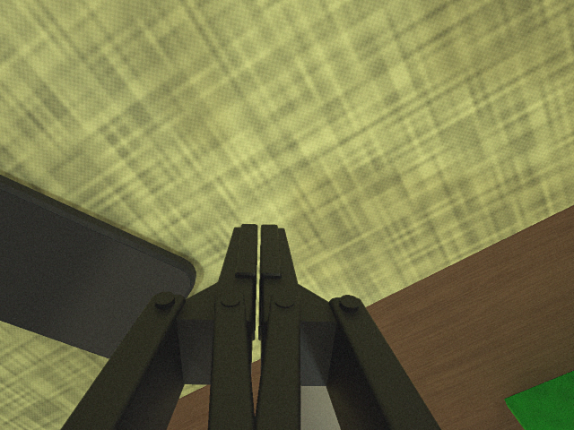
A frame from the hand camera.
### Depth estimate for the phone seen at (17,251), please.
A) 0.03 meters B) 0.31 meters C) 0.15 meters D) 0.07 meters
C

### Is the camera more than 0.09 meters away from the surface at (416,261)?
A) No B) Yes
B

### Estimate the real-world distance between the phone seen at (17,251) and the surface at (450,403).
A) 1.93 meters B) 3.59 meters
A

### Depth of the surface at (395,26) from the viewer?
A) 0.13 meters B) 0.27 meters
A

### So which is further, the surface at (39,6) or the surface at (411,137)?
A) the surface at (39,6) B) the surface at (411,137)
B

